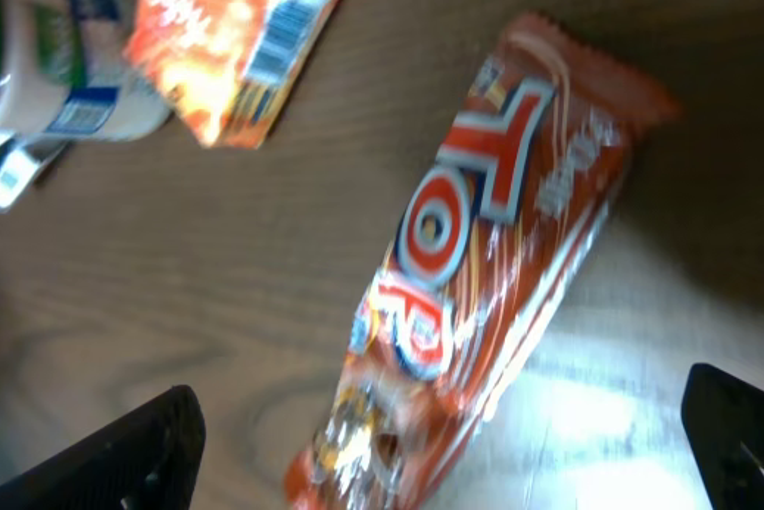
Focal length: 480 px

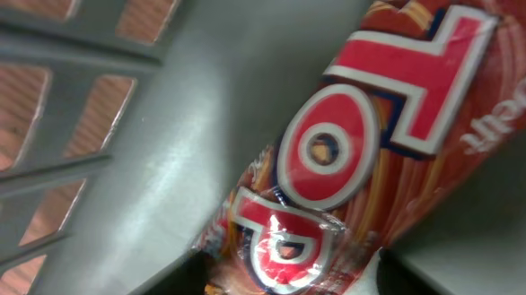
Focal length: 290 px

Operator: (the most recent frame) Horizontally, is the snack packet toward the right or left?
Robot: Right.
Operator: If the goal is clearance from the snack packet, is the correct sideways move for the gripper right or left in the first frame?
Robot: Right.
